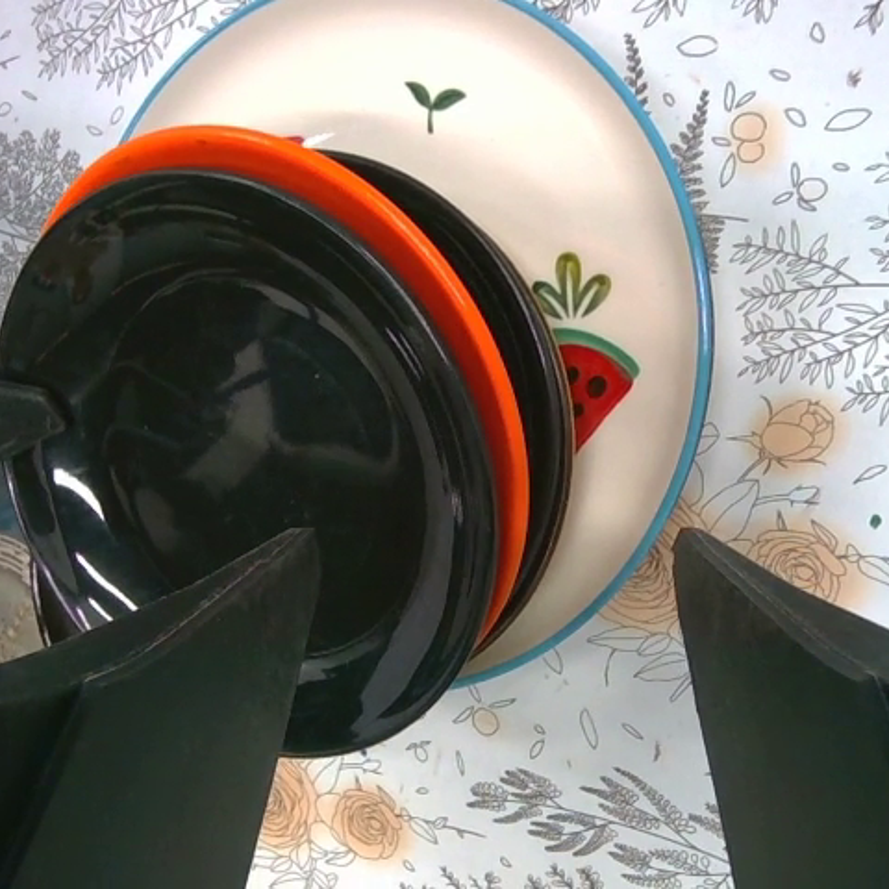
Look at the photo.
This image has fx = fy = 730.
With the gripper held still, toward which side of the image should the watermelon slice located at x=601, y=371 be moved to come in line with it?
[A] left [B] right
A
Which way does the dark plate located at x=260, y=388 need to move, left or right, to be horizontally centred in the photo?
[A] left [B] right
B
